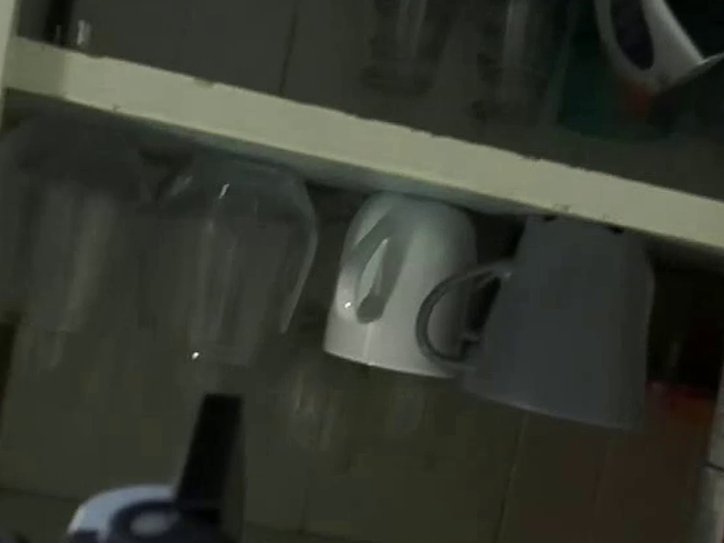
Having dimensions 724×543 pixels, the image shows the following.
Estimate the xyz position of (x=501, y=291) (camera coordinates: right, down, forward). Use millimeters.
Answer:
(76, 11, 531)

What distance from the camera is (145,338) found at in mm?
725

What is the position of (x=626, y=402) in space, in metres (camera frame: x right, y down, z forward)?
(0.135, 0.068, 0.497)

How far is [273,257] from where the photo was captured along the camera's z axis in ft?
1.724

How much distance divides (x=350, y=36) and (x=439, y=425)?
314mm

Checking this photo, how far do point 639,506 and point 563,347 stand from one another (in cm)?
40.1

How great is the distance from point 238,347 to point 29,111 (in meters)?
0.166

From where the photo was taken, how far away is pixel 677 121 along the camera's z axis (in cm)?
70.6

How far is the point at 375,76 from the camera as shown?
0.745 m

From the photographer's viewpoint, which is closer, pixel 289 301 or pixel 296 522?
pixel 289 301

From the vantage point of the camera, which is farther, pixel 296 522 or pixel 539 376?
pixel 296 522

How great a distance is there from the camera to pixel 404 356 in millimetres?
537

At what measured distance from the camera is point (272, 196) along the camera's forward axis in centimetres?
52.2

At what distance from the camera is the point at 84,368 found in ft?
2.368

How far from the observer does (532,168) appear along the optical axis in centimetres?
46.7

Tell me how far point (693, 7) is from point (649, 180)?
192 millimetres

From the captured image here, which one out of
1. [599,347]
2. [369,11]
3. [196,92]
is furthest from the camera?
[369,11]

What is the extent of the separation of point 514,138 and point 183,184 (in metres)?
0.324

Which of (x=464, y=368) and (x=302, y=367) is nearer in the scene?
(x=464, y=368)

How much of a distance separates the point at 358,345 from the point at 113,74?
20.7 cm

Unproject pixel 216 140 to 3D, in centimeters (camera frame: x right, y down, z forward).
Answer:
(-6.8, -6.1, 44.7)

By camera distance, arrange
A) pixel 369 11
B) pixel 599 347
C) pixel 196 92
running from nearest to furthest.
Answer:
pixel 196 92, pixel 599 347, pixel 369 11

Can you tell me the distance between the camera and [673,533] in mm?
844
